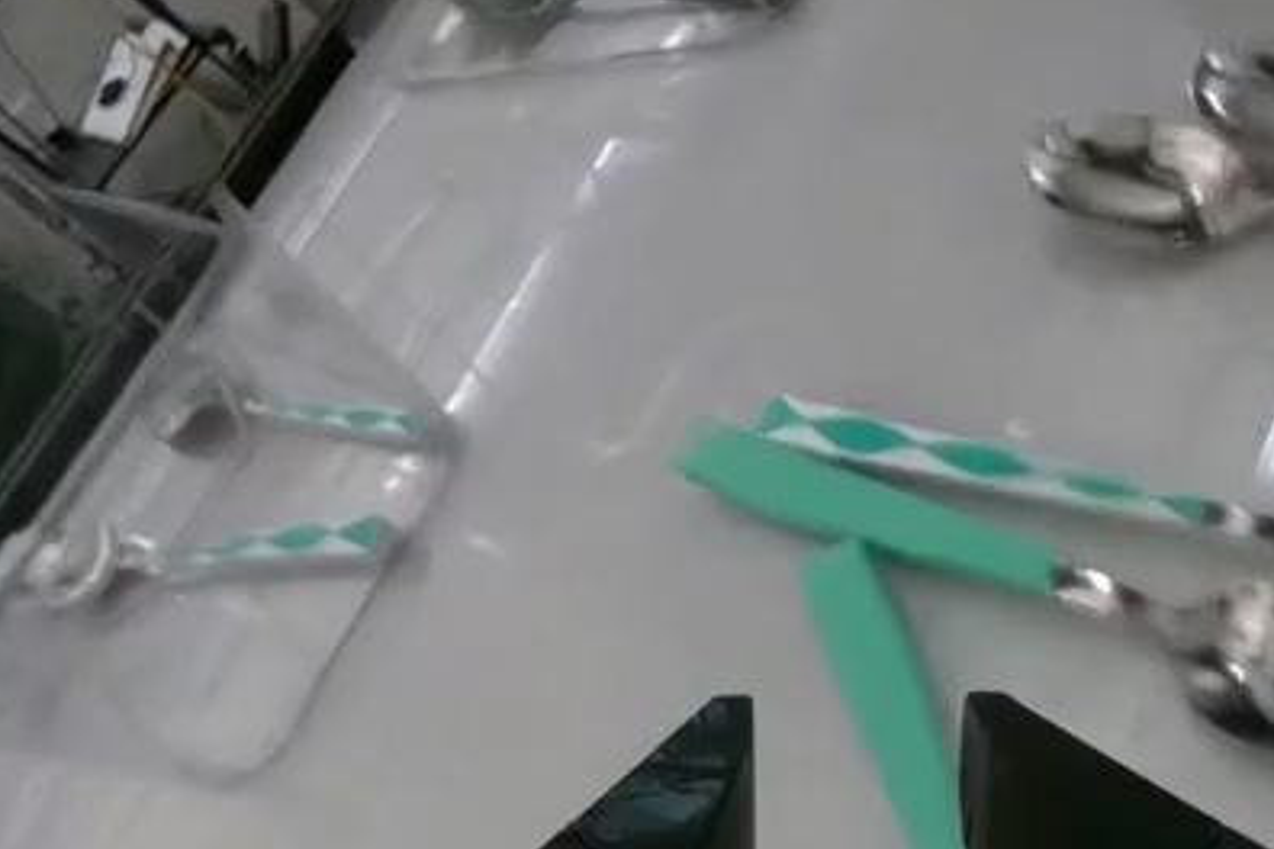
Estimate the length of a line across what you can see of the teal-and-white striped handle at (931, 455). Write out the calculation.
Actual span ≈ 12.2 cm
Edge pixels: (764, 418), (1228, 523)
Span in pixels = √((1228 − 764)² + (523 − 418)²) = 476 px
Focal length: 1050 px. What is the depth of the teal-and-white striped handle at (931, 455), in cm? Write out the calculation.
Distance = focal length × actual span / span in pixels = 1050 × 12.2 / 476 = 26.9 cm
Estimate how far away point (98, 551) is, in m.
0.415
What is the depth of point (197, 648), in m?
0.376
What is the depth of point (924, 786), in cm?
22.3
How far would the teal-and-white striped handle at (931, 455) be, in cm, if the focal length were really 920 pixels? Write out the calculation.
Distance = focal length × actual span / span in pixels = 920 × 12.2 / 476 = 23.6 cm
